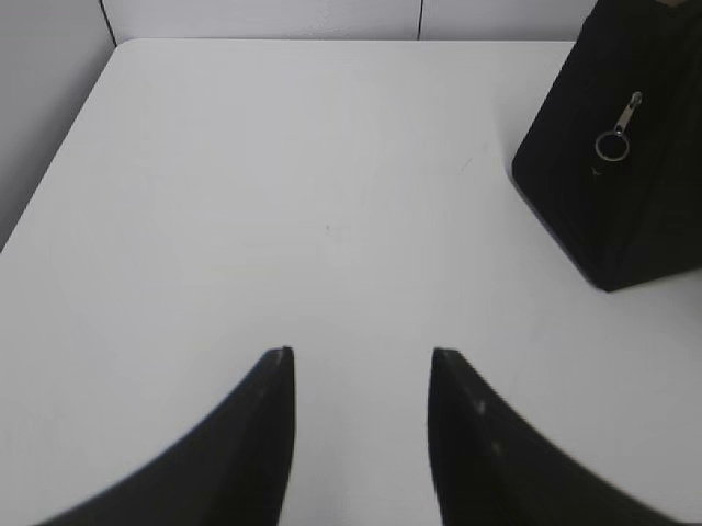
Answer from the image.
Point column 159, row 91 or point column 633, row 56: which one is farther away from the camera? point column 159, row 91
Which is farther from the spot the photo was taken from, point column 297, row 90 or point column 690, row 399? point column 297, row 90
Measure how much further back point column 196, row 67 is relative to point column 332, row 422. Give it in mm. 287 mm
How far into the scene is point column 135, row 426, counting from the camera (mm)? 350 mm
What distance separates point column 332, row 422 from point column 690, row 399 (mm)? 238 mm
